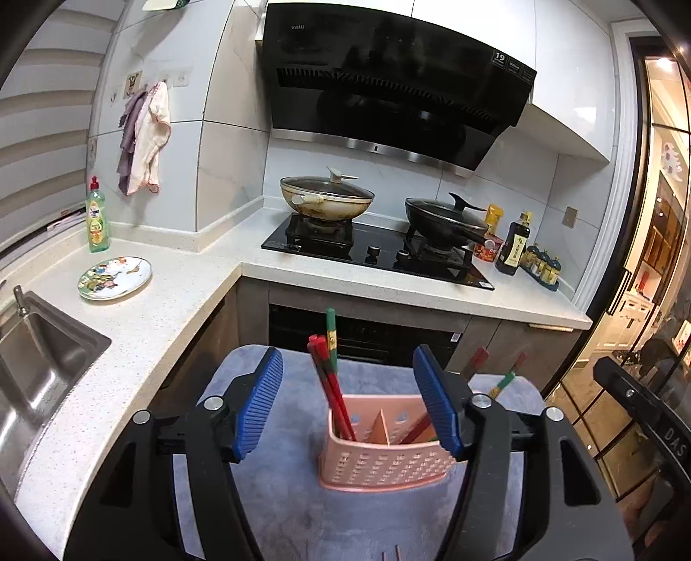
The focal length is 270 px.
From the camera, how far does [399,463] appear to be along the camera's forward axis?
0.761 ft

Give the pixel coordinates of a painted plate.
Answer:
[115, 278]

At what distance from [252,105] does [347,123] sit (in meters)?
0.38

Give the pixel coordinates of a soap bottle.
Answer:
[97, 215]

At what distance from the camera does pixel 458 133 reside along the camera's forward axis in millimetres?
865

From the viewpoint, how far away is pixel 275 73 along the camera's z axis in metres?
0.69

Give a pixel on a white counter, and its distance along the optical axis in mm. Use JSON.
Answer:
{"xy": [172, 297], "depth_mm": 458}

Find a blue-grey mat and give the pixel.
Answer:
[281,508]

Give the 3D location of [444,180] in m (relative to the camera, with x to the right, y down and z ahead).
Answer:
(0.451, -0.456, 1.102)

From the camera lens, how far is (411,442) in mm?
281

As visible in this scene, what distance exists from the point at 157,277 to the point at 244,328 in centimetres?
33.3

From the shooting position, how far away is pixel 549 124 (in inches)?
26.26

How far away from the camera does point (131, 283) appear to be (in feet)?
1.45

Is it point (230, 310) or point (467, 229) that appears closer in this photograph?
point (230, 310)

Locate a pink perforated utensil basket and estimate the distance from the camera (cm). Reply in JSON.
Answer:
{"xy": [384, 457], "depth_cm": 22.4}

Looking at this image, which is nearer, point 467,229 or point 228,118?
point 228,118

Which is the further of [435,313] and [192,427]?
[435,313]

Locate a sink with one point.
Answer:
[39, 367]

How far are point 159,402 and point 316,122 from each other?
40.83 inches

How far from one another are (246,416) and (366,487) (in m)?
0.31

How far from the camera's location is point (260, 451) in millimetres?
304

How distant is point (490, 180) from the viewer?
3.560ft

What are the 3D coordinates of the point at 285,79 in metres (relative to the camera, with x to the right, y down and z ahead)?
(-0.216, -0.715, 0.729)
